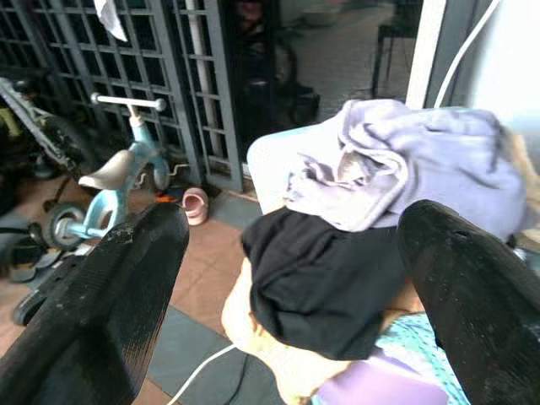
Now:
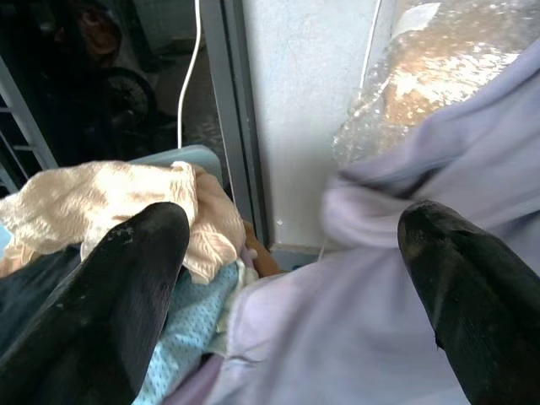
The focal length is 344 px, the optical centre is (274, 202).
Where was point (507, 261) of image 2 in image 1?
on the gripper
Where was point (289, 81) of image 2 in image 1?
[512, 65]
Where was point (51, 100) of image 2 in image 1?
[238, 55]
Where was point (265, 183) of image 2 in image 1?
hidden
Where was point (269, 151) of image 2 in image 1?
hidden
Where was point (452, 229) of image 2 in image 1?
on the gripper
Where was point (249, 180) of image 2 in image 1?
hidden
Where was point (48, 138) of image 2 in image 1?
[231, 90]
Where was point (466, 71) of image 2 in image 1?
out of view
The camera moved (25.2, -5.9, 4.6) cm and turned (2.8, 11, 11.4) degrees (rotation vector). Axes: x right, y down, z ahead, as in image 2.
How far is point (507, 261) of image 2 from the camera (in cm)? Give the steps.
In image 1: it moves with the camera, so can't triangulate
Estimated depth ≈ 6.8 cm
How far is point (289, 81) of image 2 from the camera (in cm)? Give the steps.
In image 1: (512, 65)
Lens distortion: small
Without the rotation = (512, 65) rotated by (-2.8, -11, -11.4) degrees = (396, 63)
Shift in x = 396 - 289 = 107 px
Pixels from centre = 396 - 274 = 122 px
Depth = (focal length · move right - pixels from centre · move ahead) / shift = (344 · 25.2 - 122 · 4.6) / 107 = (8668.8 - 561.2) / 107 = 8107.6 / 107 = 75.8 cm
